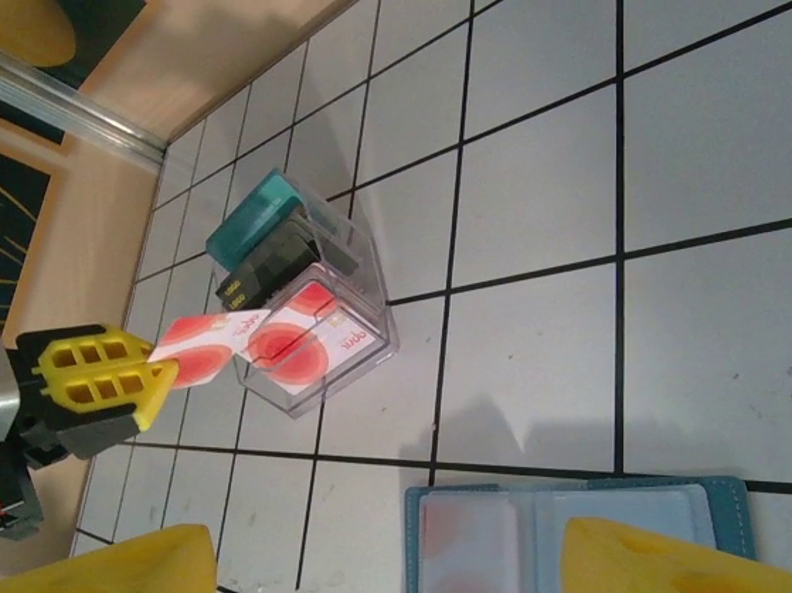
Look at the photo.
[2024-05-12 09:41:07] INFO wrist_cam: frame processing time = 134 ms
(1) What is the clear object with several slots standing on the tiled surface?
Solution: It is a transparent plastic card holder.
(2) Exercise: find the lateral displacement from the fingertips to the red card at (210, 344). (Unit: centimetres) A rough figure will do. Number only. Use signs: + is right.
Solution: -9
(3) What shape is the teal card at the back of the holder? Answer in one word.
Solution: Rectangular
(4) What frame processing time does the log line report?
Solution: The log line reports a frame processing time of 134 ms.
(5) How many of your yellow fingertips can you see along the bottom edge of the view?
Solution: Two fingertips.
